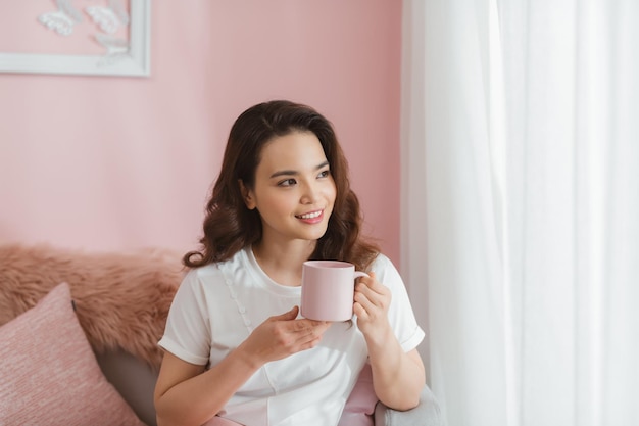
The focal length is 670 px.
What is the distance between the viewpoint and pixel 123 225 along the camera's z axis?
2102mm

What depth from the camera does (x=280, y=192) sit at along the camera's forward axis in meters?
1.29

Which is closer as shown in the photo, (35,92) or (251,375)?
(251,375)

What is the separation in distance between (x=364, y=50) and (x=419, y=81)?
35cm

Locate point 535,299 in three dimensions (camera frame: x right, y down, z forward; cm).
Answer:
(41, 17, 128)

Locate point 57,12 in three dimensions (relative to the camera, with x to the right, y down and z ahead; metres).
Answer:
(-0.79, -0.60, 2.02)

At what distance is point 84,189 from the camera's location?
2.09 m

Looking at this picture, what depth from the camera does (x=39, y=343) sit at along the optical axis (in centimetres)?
172

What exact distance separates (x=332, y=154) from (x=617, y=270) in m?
0.58

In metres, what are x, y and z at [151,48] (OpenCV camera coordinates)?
(-0.52, -0.51, 2.07)

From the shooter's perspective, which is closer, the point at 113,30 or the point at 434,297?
the point at 434,297

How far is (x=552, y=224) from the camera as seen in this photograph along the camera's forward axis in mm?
1254

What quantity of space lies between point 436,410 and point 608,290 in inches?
16.8

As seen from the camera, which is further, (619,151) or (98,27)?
(98,27)

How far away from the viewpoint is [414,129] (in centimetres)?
185

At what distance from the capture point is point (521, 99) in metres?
1.33

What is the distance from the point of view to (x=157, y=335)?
1817 millimetres

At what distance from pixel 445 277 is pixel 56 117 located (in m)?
1.28

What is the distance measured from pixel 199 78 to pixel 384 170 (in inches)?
25.5

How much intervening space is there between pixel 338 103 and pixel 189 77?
1.55 feet

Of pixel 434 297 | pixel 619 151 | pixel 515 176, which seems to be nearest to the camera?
pixel 619 151

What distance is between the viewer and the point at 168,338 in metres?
1.39

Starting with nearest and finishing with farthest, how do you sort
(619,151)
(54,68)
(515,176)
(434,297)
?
(619,151) → (515,176) → (434,297) → (54,68)
